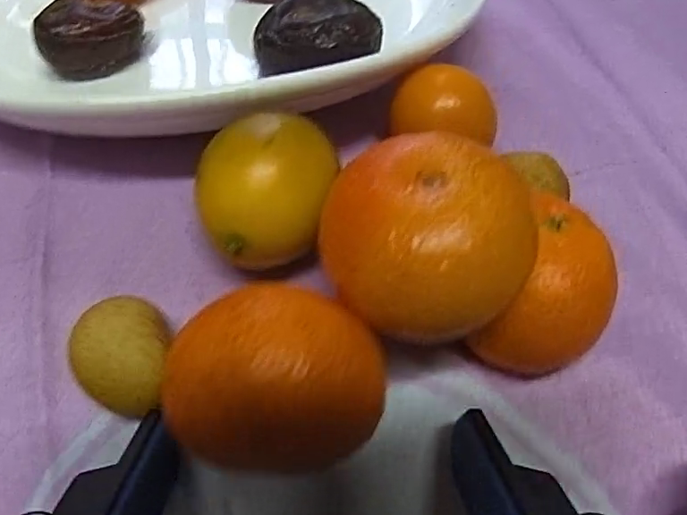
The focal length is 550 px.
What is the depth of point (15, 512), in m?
0.108
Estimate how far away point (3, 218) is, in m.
0.153
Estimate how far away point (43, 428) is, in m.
0.120
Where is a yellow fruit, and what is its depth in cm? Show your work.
Pixel: (266, 189)
Edge pixels: (235, 267), (286, 113)
Apparent size = sqrt((286 - 235)^2 + (267 - 113)^2) = 162 px
Physical size ≈ 4.0 cm
Distance from the camera = focal length * physical size / apparent size = 550 * 4.0 / 162 = 13.6 cm
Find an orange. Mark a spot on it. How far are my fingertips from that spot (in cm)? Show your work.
Where the fingertips would meet: at (311, 428), depth ≈ 13.1 cm
Orange: at (273, 376), depth ≈ 9.3 cm
Ahead = object depth - fingertip depth = 9.3 - 13.1 = -3.8 cm
Right of the fingertips ≈ -0.7 cm
Down from the fingertips ≈ -1.9 cm
Distance = sqrt(ahead^2 + right^2 + down^2) = sqrt((-3.8)^2 + (-0.7)^2 + (-1.9)^2) = 4.3 cm
